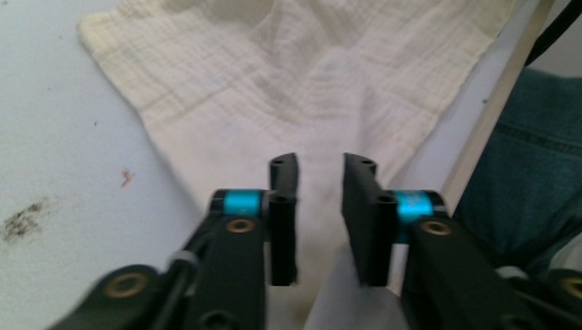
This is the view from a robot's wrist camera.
Are the camera and the cloth at (330, 88) separated by more than 0.15 m?
Answer:
Yes.
Check which of the spot at pixel (397, 37) and the spot at pixel (341, 95) is farther from the camera. Reply in plain English.
Answer:
Between the spot at pixel (397, 37) and the spot at pixel (341, 95), the one lying at greater depth is the spot at pixel (397, 37).
Estimate the distance between the camera and the spot at pixel (114, 161). I need it in m. Reply in plain English.
Answer:
The camera is separated from the spot at pixel (114, 161) by 0.17 m.
What's the spatial distance between the spot at pixel (142, 143) and the cloth at (330, 88)? I need it in m. Reply in plain English.
Answer:
Taking depth into account, the spot at pixel (142, 143) and the cloth at (330, 88) are 0.13 m apart.
The spot at pixel (530, 183) to the spot at pixel (341, 95), how far? I need it in m. Reply in plain English.
Answer:
The actual distance between the spot at pixel (530, 183) and the spot at pixel (341, 95) is close to 0.21 m.
I'd like the distance from the camera to the spot at pixel (161, 101). I need it in m. Reply in plain English.
Answer:
The depth of the spot at pixel (161, 101) is 0.20 m.
